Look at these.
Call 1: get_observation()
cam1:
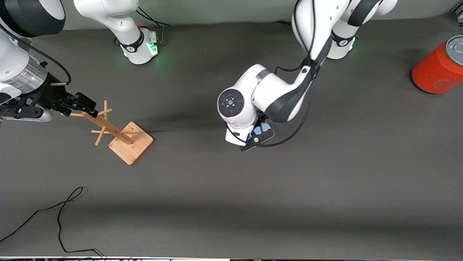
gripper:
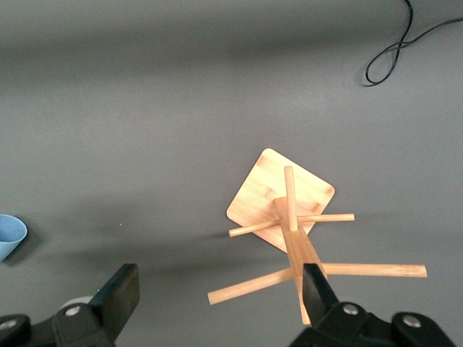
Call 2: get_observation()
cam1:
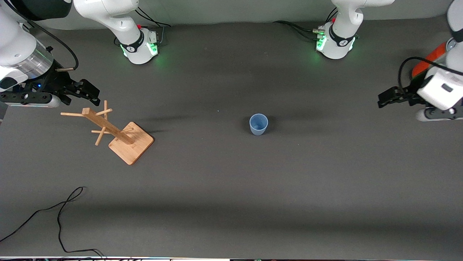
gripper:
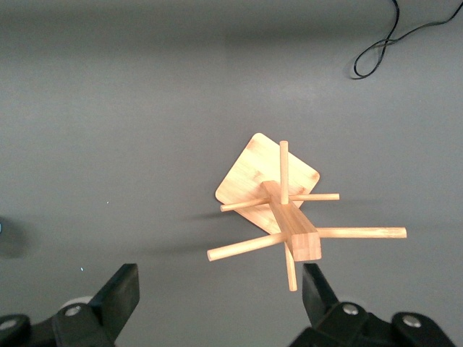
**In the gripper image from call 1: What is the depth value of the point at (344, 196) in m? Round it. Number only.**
0.56

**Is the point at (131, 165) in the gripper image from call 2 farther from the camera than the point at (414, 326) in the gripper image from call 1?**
Yes.

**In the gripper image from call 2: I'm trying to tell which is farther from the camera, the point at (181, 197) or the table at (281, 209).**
point at (181, 197)

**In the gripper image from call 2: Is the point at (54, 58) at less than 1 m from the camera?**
Yes.

